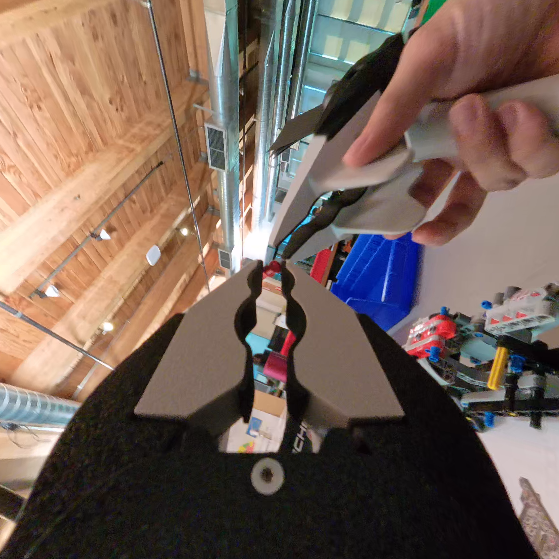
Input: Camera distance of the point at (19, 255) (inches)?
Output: 85.0 in from the camera.
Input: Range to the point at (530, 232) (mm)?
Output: Somewhere near 268 mm.
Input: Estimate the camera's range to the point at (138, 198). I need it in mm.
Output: About 3753 mm.
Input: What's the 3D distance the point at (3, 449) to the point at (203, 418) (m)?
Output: Somewhere around 3.628 m.
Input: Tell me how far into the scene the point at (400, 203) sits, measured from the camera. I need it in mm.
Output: Roughly 158 mm from the viewpoint.
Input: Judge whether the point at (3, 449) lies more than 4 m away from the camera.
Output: no
